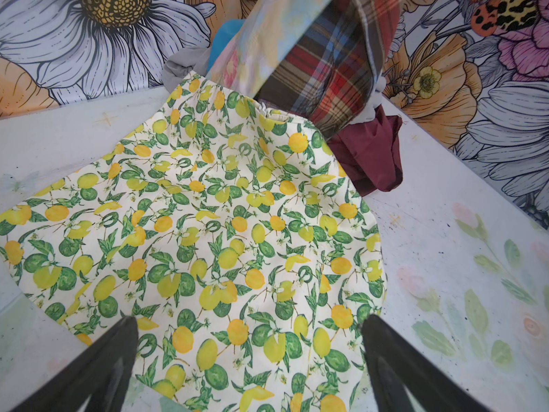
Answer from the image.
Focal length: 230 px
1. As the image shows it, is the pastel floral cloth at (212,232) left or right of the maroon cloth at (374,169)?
left
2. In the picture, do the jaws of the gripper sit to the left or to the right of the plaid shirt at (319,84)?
left
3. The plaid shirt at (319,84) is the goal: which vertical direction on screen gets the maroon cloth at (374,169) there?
up
